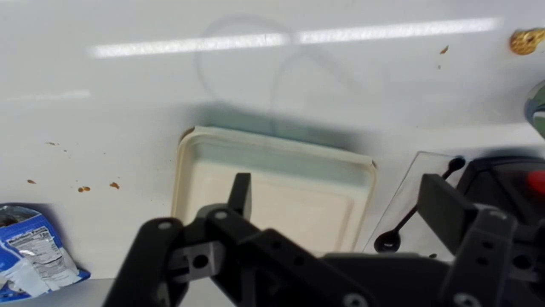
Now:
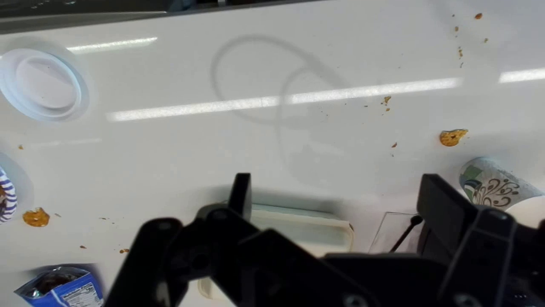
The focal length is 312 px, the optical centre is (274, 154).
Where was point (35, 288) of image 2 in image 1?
out of view
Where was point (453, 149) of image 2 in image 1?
[526, 59]
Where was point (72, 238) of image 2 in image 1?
[15, 169]
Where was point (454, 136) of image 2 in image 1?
[531, 39]
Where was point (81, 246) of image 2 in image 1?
[29, 181]
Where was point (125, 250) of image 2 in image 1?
[85, 189]
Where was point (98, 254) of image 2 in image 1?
[52, 192]
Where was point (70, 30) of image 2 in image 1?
out of view
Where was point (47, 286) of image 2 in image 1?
out of view
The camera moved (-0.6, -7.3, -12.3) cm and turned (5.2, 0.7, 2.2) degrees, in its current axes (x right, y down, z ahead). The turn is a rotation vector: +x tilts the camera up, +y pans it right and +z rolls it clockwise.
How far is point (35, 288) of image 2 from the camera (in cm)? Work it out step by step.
Match in image 1: out of view, so can't triangulate
Estimated depth ≈ 55.5 cm
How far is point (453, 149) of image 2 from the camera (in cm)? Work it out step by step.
Match in image 1: (526, 59)
Lens distortion: small
Without the rotation = (526, 59) rotated by (-5.2, -0.7, -2.2) degrees = (511, 81)
Shift in y = 81 - 149 = -68 px
Pixels from centre = 81 - 154 = -73 px
Depth = (focal length × move down - pixels from centre × move ahead) / shift = (312 × (-7.3) - (-73) × (-12.3)) / (-68) = (-2277.6 - 897.9) / (-68) = -3175.5 / (-68) = 46.7 cm
